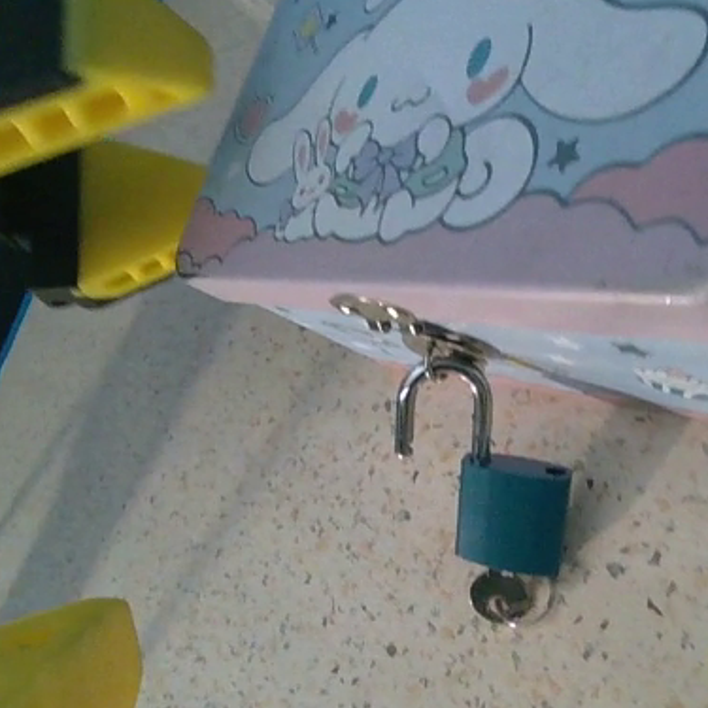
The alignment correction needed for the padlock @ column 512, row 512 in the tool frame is 20 mm to the right and 29 mm down.
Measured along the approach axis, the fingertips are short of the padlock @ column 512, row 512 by 62 mm.
